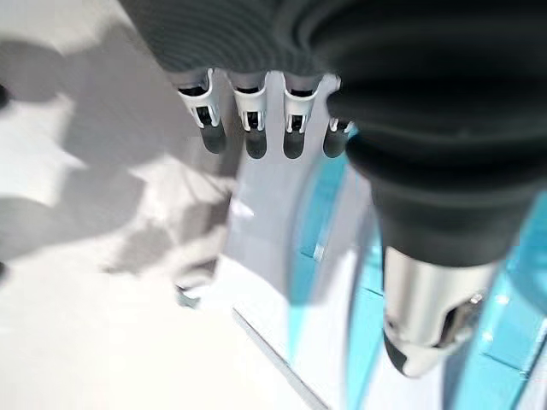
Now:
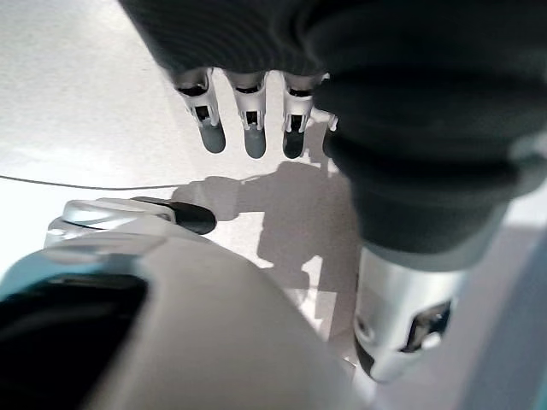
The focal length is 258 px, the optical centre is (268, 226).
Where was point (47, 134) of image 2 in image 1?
out of view
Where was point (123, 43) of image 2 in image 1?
out of view
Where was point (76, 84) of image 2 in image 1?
out of view
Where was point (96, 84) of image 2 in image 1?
out of view
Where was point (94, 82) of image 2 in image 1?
out of view
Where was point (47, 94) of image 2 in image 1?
out of view
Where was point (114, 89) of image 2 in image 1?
out of view
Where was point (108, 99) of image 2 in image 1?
out of view
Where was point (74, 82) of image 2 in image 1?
out of view
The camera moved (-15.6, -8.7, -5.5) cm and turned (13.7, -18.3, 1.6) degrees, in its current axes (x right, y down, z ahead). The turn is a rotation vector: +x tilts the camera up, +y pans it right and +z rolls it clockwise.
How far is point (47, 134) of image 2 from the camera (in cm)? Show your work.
Match in image 1: out of view, so can't triangulate
Estimated depth ~ 53.9 cm
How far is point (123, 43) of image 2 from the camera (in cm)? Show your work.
Match in image 1: out of view, so can't triangulate
Estimated depth ~ 57.3 cm
